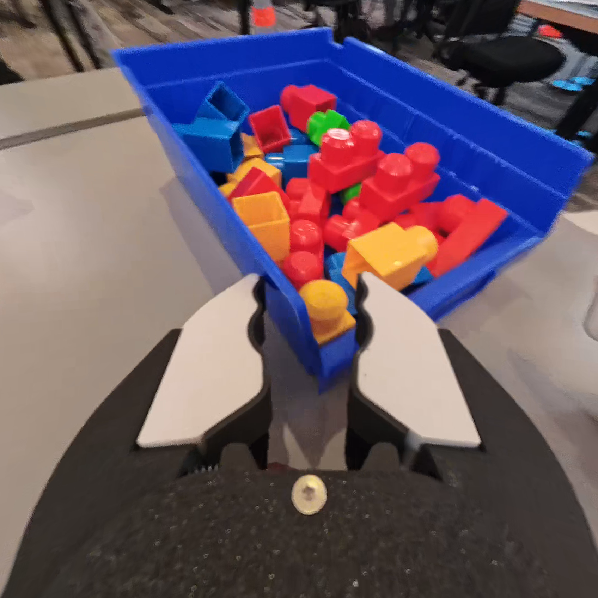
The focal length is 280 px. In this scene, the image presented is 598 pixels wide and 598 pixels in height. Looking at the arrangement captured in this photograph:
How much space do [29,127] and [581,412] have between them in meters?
0.603

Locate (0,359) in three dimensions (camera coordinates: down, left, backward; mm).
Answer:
(39, 191, -194)

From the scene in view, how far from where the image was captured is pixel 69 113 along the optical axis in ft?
1.239

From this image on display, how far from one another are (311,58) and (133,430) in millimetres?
377

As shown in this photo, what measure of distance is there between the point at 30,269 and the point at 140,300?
96mm

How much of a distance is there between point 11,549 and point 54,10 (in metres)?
2.581

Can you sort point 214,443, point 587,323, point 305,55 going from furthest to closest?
point 305,55 > point 587,323 > point 214,443

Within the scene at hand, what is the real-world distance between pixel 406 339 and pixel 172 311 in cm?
18.1

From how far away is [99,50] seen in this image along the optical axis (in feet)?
5.419

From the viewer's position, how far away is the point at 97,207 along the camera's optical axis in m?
0.280

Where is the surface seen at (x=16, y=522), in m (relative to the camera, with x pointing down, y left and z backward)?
(0.109, 0.137, -0.147)

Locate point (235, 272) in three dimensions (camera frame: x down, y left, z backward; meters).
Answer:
(-0.022, 0.052, -0.239)

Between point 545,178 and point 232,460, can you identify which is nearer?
point 232,460

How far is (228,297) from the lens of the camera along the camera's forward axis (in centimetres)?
10.8

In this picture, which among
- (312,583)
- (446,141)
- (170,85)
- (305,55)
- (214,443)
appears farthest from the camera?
(305,55)

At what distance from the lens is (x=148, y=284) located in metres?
0.230

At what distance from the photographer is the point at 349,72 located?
0.950ft

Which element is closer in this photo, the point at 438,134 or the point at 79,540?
the point at 79,540

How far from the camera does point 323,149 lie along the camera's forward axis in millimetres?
225

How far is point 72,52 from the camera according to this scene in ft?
5.938

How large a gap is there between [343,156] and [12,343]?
0.269 meters

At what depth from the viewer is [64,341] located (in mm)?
202

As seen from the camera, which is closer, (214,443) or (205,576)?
(205,576)
